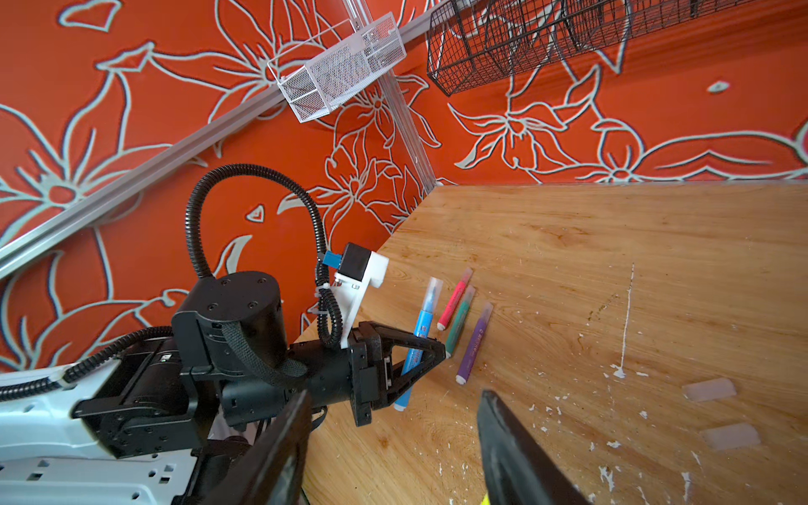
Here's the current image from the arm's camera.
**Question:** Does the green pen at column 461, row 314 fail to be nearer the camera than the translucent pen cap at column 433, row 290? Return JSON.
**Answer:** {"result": "yes"}

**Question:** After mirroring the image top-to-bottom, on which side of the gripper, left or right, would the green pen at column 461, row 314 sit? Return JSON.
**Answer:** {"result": "right"}

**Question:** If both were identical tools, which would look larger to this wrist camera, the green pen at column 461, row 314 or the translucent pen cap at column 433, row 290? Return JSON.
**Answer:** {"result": "the translucent pen cap"}

